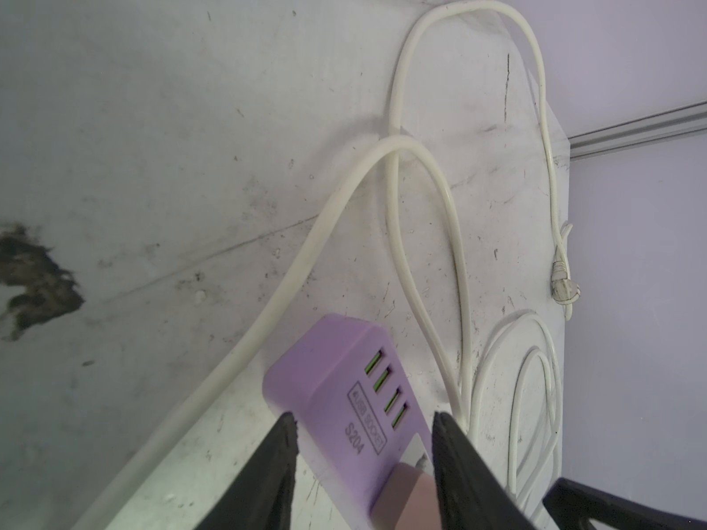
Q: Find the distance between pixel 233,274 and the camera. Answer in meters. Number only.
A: 0.119
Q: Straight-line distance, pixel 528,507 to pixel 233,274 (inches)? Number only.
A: 16.4
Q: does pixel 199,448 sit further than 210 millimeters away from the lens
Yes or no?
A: No
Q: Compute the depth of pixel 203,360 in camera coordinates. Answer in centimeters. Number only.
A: 11.2
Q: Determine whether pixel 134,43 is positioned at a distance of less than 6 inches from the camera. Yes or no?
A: Yes
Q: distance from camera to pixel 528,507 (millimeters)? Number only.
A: 334
